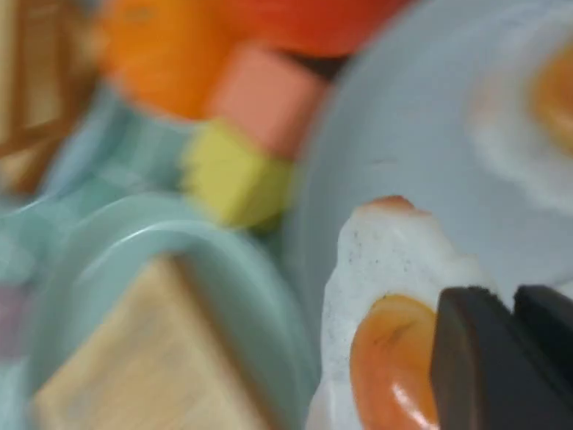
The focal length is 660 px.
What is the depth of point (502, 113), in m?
0.231
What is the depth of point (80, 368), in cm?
33.6
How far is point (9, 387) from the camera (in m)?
0.419
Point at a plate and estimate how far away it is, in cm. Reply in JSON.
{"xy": [388, 148], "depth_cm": 26.2}
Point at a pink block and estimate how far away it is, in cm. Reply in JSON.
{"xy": [270, 94], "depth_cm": 26.5}
